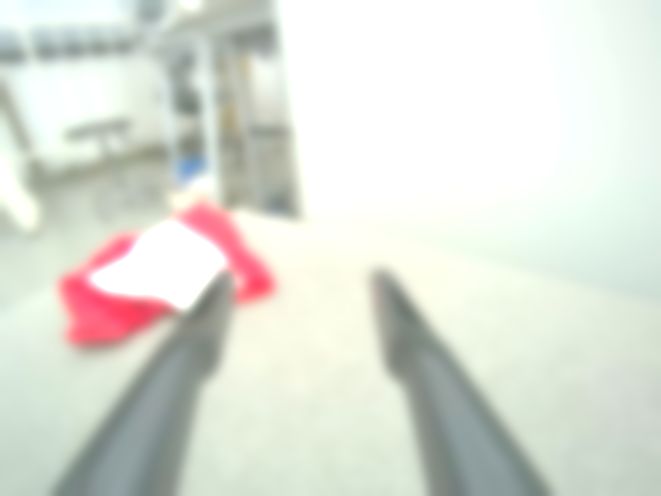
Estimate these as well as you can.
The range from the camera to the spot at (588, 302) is 0.326 metres.
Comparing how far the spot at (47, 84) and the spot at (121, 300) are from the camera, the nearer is the spot at (121, 300).
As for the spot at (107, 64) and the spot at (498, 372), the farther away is the spot at (107, 64).
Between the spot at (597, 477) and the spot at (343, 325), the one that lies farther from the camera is the spot at (343, 325).
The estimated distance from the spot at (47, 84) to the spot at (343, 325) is 3.187 metres.
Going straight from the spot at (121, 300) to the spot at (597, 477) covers 0.390 metres.
